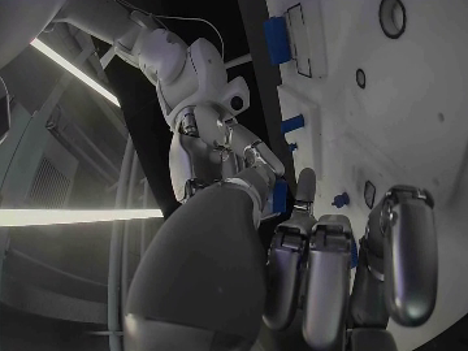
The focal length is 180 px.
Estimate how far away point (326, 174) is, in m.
0.260
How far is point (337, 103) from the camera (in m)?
0.170
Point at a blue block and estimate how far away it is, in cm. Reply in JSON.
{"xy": [276, 35], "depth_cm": 21.7}
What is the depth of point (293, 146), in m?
0.328
